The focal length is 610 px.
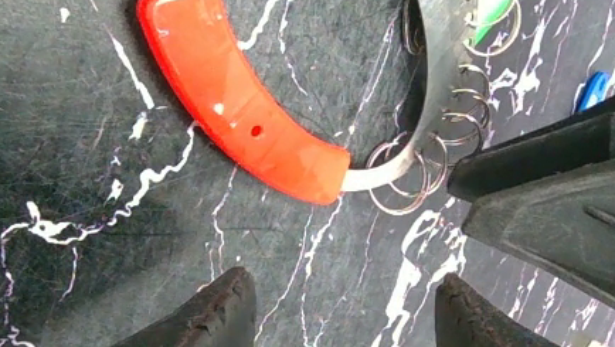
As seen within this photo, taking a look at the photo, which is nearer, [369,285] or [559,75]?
[369,285]

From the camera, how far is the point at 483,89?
0.23 meters

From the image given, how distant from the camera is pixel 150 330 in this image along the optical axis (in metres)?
0.10

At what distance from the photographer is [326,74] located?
0.17 meters

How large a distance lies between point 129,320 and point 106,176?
0.04 meters

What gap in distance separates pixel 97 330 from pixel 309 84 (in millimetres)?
82

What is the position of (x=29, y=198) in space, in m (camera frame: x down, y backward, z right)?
(0.005, -0.125, -0.055)

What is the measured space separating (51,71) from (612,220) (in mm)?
151

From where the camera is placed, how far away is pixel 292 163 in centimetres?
16.1

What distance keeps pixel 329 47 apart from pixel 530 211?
0.08 metres

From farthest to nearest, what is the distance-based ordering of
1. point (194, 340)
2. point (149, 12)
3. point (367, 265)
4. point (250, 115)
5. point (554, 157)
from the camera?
point (367, 265) > point (554, 157) > point (250, 115) > point (149, 12) > point (194, 340)

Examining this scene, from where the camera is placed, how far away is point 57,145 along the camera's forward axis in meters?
0.12

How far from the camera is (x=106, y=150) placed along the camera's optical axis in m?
0.13

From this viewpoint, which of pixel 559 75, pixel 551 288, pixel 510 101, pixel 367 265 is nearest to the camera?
pixel 367 265

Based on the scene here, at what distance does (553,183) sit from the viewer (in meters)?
0.17

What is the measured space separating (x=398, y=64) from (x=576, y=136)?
6.2cm

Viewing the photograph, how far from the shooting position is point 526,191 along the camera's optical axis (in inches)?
6.90

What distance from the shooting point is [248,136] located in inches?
5.83

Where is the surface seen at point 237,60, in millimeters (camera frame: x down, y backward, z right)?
(-25, -138, -15)

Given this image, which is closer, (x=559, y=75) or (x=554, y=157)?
(x=554, y=157)

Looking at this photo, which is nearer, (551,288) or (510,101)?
(510,101)

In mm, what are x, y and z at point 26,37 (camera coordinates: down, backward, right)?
(-24, -114, -50)
